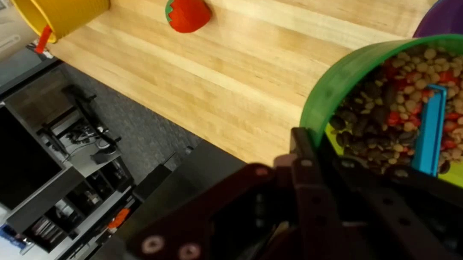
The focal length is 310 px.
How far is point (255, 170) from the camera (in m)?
0.118
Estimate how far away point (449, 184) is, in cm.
11.3
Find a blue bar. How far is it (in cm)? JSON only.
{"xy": [430, 132], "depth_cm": 17.0}
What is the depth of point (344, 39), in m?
0.293
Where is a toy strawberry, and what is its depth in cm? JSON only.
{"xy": [189, 13], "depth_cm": 35.0}
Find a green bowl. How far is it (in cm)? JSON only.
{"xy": [343, 79], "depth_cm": 15.2}
